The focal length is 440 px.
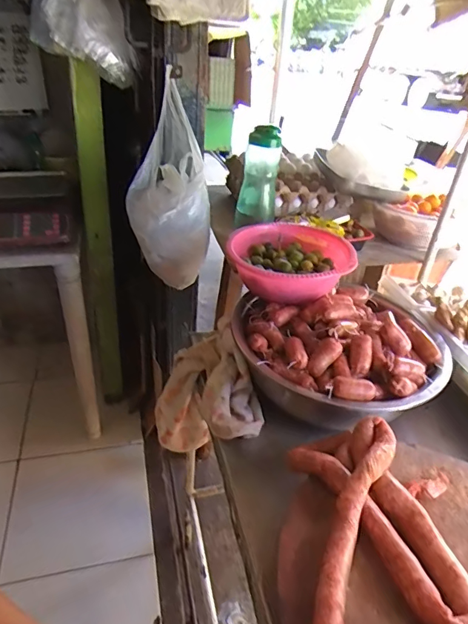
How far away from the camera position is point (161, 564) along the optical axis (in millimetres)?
1200

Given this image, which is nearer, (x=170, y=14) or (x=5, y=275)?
(x=170, y=14)

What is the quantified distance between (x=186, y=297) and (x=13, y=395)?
84.5cm

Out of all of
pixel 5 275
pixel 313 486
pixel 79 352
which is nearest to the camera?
pixel 313 486

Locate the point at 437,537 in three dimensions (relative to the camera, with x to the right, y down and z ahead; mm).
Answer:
(218, 242, 474)

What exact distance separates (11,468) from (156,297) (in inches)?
28.82

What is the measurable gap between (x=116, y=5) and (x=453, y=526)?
114.2 cm

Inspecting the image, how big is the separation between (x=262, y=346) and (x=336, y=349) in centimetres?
11.7

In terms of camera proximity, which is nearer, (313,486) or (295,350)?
(313,486)

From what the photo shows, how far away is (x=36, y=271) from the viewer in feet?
4.809

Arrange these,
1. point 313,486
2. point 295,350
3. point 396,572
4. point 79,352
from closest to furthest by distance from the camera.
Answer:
point 396,572, point 313,486, point 295,350, point 79,352

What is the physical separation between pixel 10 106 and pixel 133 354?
0.959 m

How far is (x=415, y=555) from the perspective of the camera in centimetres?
45.6

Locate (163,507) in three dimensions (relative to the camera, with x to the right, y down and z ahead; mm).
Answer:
(-208, 579, 1305)

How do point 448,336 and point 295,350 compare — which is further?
point 448,336

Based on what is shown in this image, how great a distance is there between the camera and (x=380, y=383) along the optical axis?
688 mm

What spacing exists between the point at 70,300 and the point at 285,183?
2.092ft

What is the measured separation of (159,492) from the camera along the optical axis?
1.327 metres

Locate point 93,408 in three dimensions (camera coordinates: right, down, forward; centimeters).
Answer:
(-45.7, 31.3, 144.2)

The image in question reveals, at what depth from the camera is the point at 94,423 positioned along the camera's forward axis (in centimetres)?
150.8

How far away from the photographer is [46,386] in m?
1.727

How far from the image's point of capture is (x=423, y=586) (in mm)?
427

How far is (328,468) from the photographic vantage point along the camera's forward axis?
549 mm
